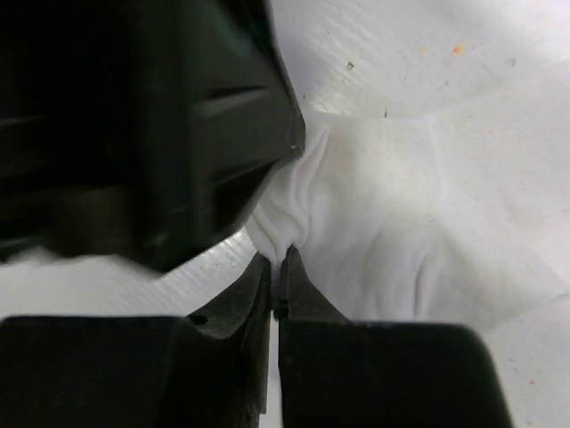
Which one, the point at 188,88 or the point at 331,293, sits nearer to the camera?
the point at 188,88

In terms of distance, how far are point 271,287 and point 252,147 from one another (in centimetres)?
4.1

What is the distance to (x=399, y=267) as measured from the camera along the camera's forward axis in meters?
0.150

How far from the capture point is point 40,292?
6.71 inches

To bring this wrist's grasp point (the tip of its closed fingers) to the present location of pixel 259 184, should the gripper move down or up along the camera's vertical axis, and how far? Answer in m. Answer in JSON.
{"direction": "up", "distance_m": 0.026}

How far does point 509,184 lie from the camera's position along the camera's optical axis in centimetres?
14.3

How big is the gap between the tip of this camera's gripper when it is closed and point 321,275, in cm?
2.1

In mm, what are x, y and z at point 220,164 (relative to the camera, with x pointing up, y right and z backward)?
(10, -16, -76)

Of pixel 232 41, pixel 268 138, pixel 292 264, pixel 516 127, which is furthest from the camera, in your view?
pixel 516 127

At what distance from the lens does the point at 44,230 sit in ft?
0.141

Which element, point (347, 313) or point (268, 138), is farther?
point (347, 313)

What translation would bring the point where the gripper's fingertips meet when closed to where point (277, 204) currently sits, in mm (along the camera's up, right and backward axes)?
(22, -1, -4)

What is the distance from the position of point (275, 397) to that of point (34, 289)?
0.534 feet

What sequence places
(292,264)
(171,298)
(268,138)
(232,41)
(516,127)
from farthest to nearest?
1. (171,298)
2. (516,127)
3. (292,264)
4. (268,138)
5. (232,41)

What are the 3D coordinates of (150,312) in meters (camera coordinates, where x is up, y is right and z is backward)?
(-0.047, -0.067, -0.164)

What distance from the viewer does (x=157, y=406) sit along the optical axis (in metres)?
0.030

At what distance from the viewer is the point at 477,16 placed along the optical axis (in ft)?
0.460

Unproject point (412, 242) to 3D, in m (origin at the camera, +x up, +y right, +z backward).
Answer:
(-0.013, 0.051, -0.148)

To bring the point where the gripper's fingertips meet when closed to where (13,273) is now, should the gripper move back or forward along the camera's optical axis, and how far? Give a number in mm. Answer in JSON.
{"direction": "forward", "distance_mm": 22}

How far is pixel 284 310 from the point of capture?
0.275 ft

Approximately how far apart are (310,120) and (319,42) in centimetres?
3.3

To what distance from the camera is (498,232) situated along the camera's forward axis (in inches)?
5.70

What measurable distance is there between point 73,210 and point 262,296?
0.059 metres

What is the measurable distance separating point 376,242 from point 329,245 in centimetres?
2.0

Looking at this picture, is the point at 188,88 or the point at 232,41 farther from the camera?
the point at 232,41

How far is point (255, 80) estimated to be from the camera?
84mm
